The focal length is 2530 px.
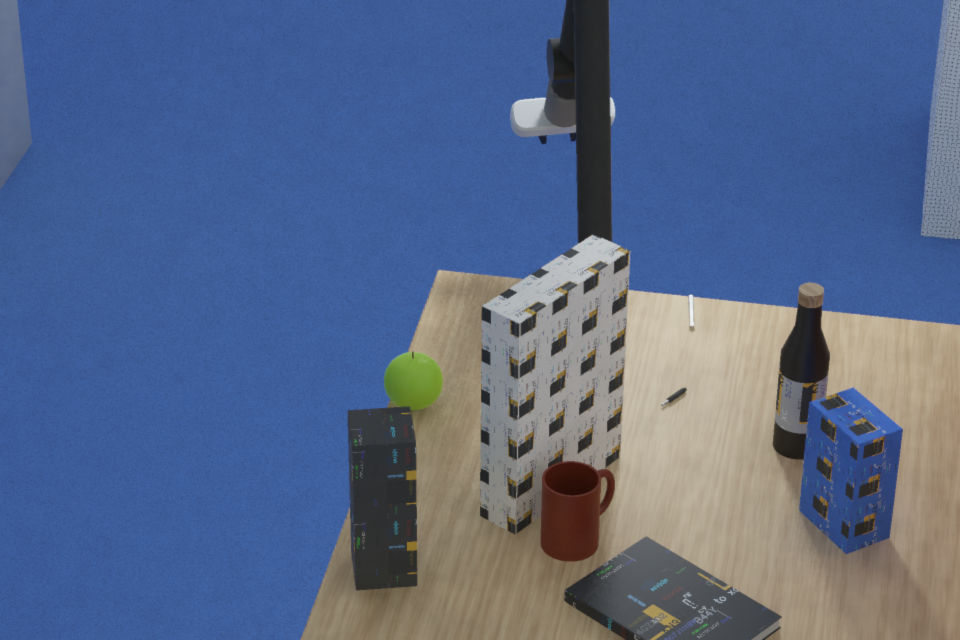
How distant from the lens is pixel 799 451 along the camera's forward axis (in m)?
3.114

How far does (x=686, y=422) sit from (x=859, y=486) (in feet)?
1.078

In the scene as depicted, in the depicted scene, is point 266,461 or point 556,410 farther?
point 266,461

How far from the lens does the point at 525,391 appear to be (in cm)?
288.9

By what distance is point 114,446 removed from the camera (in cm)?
466.7

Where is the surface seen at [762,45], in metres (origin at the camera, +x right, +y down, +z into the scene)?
(0.674, -0.654, 6.023)

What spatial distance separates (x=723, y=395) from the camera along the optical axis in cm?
323.4

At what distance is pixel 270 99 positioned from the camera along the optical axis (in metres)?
5.782

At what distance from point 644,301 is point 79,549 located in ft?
4.675

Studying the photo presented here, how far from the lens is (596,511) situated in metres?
2.931

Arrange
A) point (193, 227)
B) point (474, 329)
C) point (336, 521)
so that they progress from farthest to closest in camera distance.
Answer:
point (193, 227), point (336, 521), point (474, 329)

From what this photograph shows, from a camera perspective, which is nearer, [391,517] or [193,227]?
[391,517]

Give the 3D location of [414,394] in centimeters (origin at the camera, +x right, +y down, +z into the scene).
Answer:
(-8.2, 9.3, 316.1)

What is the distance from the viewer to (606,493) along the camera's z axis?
2991 millimetres

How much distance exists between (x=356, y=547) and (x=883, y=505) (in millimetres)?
620

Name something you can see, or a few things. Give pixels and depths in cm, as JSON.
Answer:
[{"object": "box", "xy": [383, 497], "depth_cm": 283.4}, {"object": "mug", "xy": [573, 509], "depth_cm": 290.9}]

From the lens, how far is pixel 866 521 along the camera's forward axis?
295.4 centimetres

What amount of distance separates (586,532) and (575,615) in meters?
0.110
